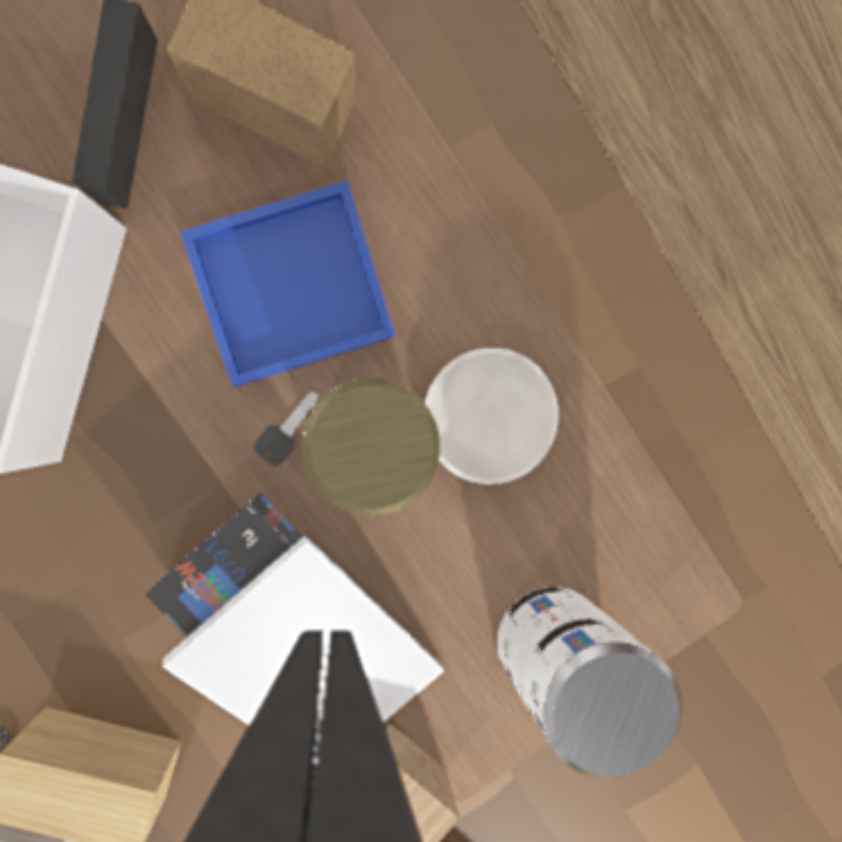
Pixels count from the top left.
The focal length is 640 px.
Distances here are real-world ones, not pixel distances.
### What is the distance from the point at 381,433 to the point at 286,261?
0.168 meters

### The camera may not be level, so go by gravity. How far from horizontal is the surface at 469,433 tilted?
1 deg

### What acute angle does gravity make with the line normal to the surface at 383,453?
0 deg

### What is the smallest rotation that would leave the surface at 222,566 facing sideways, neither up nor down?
90 deg

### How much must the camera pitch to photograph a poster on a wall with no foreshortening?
83 deg

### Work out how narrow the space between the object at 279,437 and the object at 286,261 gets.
0.018 meters

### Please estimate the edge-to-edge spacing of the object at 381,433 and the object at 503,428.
0.005 meters

